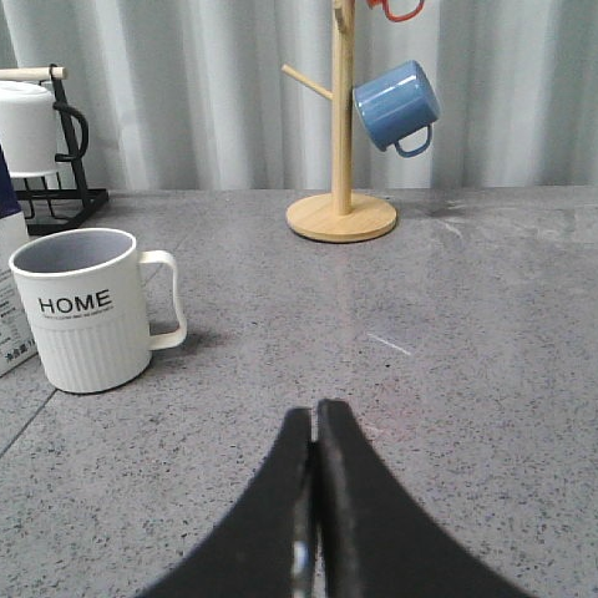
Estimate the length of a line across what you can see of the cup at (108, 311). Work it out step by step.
Physical size ~ 11.6 cm
Edge pixels: (81, 229), (131, 378)
Size in the image = sqrt((131 - 81)**2 + (378 - 229)**2) = 157 px
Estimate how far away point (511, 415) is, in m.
0.39
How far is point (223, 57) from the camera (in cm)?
77.5
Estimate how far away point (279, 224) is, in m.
0.71
